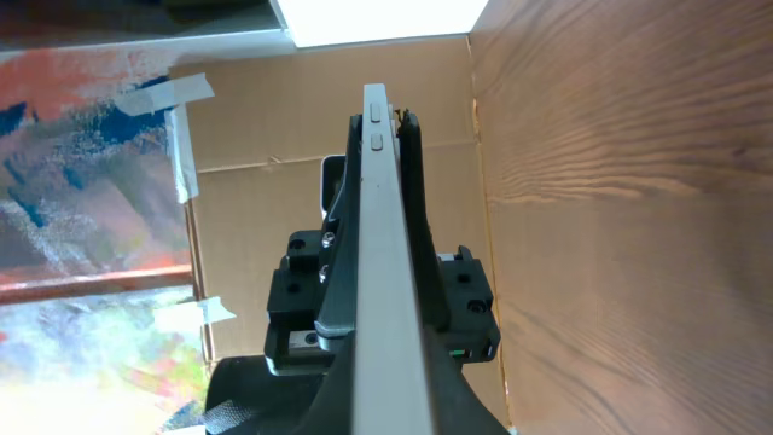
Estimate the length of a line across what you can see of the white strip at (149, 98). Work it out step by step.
True size ≈ 18.5 cm
Edge pixels: (117, 107), (208, 84)
Size in pixels = √((208 - 117)² + (107 - 84)²) = 94 px
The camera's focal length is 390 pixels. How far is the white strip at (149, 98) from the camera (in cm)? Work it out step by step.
Distance from the camera = focal length × true size / size in pixels = 390 × 18.5 / 94 = 76.8 cm
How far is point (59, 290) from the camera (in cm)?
78.1
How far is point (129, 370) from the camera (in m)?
0.791
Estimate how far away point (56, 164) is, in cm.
77.2
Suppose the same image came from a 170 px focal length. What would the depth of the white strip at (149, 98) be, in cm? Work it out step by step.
Distance from the camera = focal length × true size / size in pixels = 170 × 18.5 / 94 = 33.5 cm
